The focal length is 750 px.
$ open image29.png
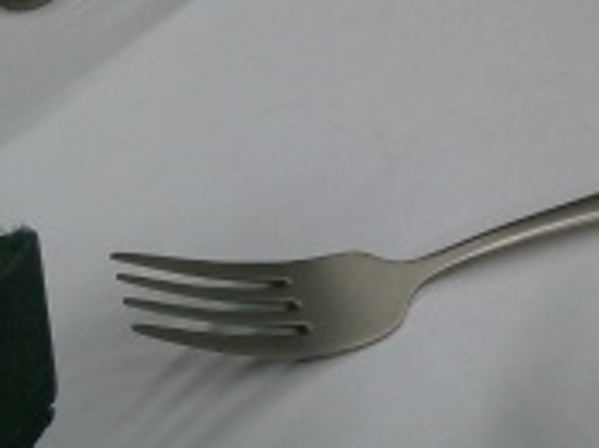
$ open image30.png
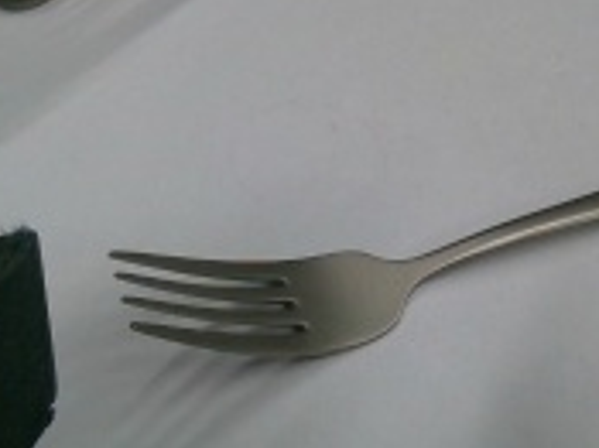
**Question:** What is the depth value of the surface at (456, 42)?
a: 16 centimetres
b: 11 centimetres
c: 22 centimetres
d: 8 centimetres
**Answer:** c

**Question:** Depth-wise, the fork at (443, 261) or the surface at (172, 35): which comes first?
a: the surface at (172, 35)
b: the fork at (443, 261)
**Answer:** b

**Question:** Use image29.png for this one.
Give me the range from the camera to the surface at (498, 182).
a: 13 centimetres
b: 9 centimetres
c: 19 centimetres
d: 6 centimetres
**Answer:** c

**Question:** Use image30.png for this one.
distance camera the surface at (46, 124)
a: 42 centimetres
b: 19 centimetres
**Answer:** b

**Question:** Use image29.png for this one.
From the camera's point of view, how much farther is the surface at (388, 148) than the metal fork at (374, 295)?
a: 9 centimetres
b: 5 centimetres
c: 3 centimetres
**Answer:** c

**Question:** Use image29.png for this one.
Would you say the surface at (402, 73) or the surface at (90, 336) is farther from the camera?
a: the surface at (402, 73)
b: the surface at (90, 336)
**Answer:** a

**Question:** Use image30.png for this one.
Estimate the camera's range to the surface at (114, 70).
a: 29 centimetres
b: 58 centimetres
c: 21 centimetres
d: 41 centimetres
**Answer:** c

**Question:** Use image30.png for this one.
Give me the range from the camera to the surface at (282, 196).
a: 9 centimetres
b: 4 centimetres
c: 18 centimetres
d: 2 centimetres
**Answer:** c

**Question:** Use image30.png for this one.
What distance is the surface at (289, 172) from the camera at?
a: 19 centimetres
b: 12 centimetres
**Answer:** a

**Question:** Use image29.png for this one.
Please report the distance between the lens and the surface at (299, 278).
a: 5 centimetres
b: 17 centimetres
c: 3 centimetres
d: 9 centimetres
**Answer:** b

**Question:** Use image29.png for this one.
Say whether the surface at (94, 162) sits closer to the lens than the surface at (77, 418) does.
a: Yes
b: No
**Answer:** b

